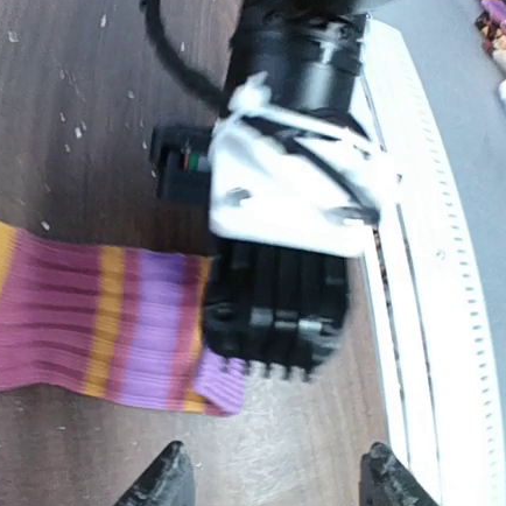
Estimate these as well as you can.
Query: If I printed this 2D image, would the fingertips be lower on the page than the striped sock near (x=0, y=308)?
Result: Yes.
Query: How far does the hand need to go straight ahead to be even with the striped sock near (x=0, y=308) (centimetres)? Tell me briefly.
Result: Around 7.3cm forward.
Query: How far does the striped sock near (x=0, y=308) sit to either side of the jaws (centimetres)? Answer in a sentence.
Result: It comes to 13.7cm left.
